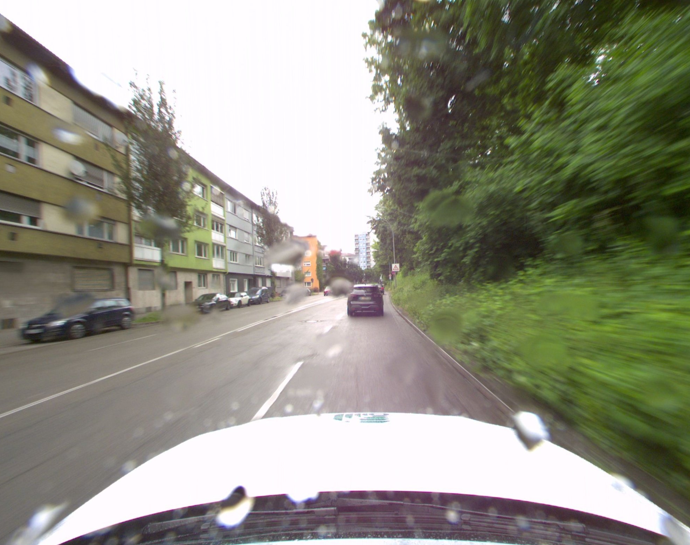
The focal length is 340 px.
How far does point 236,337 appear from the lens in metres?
10.1

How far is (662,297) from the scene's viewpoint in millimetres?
3630

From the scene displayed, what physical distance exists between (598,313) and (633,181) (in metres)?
2.15

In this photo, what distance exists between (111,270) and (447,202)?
20.8 meters

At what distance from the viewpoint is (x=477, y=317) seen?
19.7 feet

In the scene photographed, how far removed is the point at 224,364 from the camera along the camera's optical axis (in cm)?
662

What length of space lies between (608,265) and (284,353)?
667 cm

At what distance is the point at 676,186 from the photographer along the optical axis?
14.8 ft

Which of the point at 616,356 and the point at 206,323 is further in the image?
the point at 206,323

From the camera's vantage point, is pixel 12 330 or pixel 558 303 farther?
pixel 12 330

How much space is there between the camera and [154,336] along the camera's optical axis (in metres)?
11.6

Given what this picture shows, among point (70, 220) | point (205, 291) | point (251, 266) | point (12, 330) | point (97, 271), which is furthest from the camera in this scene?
point (251, 266)

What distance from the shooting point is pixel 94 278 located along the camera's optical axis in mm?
20293

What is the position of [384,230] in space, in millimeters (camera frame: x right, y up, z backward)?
(4771, 4896, -40420)

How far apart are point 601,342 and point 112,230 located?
2538 centimetres

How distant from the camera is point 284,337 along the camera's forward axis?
33.0 ft

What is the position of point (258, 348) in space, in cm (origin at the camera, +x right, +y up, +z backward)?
(-210, -183, -832)

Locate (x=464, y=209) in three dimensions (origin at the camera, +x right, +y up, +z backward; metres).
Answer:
(3.89, 1.99, -10.90)

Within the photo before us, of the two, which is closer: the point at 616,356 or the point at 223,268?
the point at 616,356

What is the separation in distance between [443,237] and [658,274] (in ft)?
21.6

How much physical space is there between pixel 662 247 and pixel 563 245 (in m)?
1.59

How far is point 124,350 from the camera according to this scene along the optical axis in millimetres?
8827

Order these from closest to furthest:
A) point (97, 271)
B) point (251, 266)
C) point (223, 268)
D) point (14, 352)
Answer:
point (14, 352) → point (97, 271) → point (223, 268) → point (251, 266)
